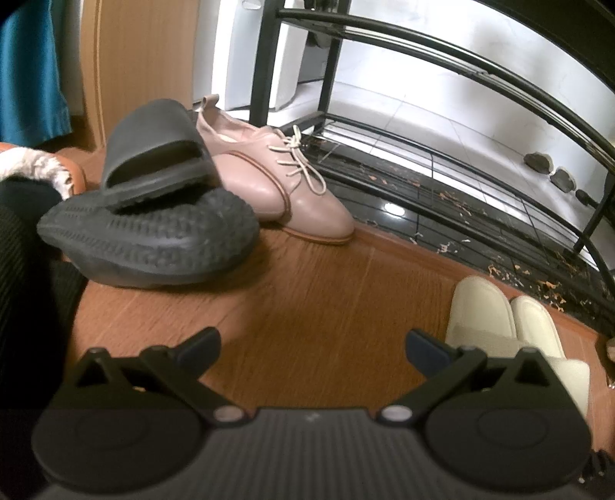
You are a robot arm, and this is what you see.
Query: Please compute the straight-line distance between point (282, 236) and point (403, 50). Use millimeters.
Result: ~466 mm
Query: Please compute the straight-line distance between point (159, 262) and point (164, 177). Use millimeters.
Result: ~64 mm
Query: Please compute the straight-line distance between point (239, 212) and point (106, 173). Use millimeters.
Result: ~133 mm
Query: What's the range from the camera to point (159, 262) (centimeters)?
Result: Its depth is about 17 cm.
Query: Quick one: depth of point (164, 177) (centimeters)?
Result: Point (164, 177) sits about 18 cm away.
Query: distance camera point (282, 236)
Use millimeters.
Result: 332 mm from the camera.
